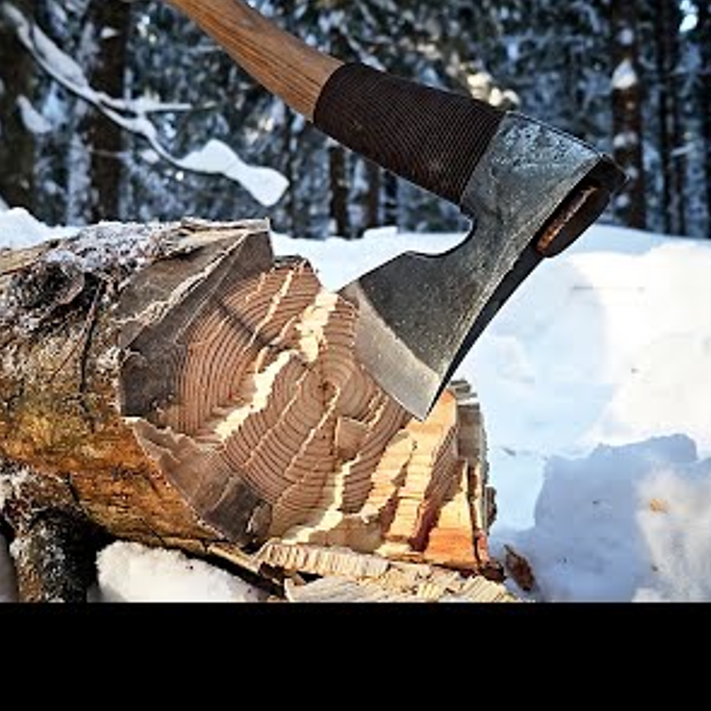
[request] What would the cut end of log at pixel (300, 420) measure tip to tip in mm? Just the number.
[reply] 250
[request] distance from the cut end of log at pixel (300, 420) to the axe at pixel (422, 150) in mm? Just the number.
[reply] 178
[request] Say the depth of the cut end of log at pixel (300, 420). In mm, please. Just the number.
[reply] 501
[request] depth from camera for the leather-wrapped axe grip at pixel (326, 83)
In mm, please. Just the number.
[reply] 519
[request] Say the depth of the axe at pixel (422, 150). In mm, please. Just the number.
[reply] 479
